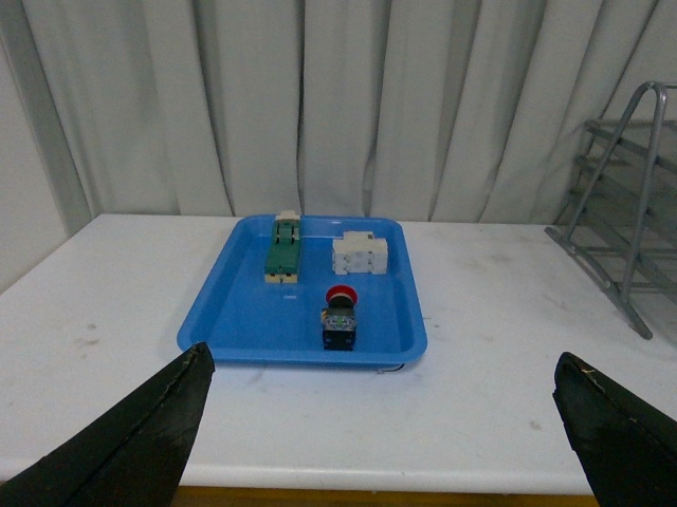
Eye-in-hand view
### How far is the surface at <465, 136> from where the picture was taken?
25.2 inches

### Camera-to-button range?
18.4 inches

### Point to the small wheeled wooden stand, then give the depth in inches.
Not visible

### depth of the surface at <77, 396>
16.0 inches

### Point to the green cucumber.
Not in frame

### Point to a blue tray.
<244, 311>

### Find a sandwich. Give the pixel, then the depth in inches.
Not found

